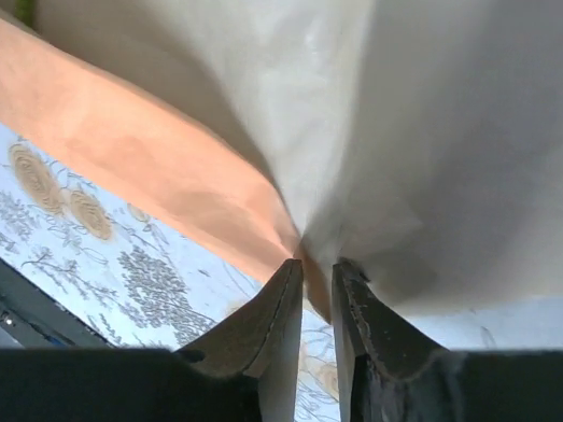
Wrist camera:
(1) Is it more than 7.8 centimeters from the camera to point (464, 336)?
(1) No
(2) Yes
Solution: 2
(2) From the camera, how far is point (502, 95)?
(1) 6.2 centimeters
(2) 22.5 centimeters
(3) 14.6 centimeters
(4) 9.5 centimeters
Solution: 4
(3) Where along the depth axis is point (243, 240), counting from the camera?
(1) 25.4 centimeters
(2) 16.9 centimeters
Solution: 2
(4) Point (148, 162) is how far from the camera?
(1) 17.6 centimeters
(2) 27.3 centimeters
Solution: 1
(5) What's the range from the camera to point (27, 301)?
(1) 36.7 centimeters
(2) 17.0 centimeters
(3) 7.9 centimeters
(4) 79.3 centimeters
Solution: 1
(6) Check: point (168, 199) nearer than 30 centimeters to camera?
(1) Yes
(2) No
Solution: 1
